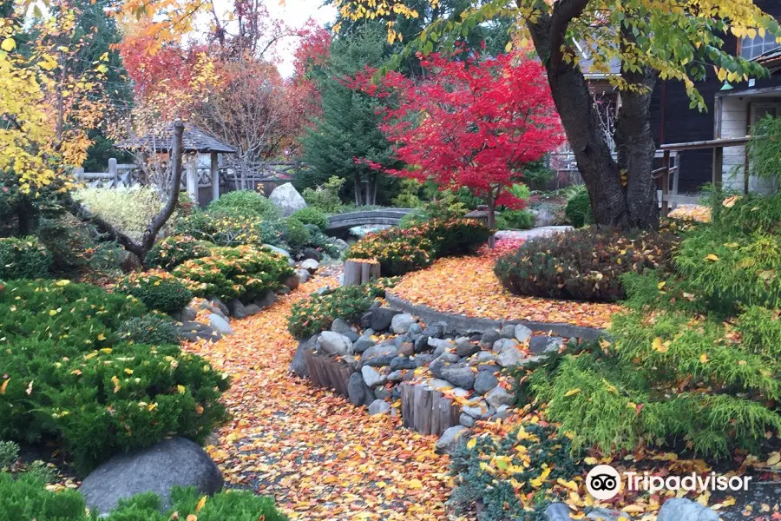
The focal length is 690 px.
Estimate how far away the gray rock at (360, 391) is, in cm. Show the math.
Endpoints: (358, 372), (358, 406)
True span ≈ 32.1 cm
Apparent span = 406 − 372 = 34 px
Depth = focal length × true span / apparent span = 690 × 32.1 / 34 = 651.4 cm
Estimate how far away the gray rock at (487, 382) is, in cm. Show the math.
Endpoints: (473, 383), (498, 383)
True span ≈ 18.5 cm
Apparent span = 498 − 473 = 25 px
Depth = focal length × true span / apparent span = 690 × 18.5 / 25 = 510.6 cm
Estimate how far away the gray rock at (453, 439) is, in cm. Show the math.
Endpoints: (462, 425), (440, 453)
True span ≈ 25.0 cm
Apparent span = √((462 − 440)² + (453 − 425)²) = 36 px
Depth = focal length × true span / apparent span = 690 × 25.0 / 36 = 479.2 cm
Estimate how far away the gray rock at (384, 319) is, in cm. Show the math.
Endpoints: (371, 312), (399, 312)
True span ≈ 29.8 cm
Apparent span = 399 − 371 = 28 px
Depth = focal length × true span / apparent span = 690 × 29.8 / 28 = 734.4 cm
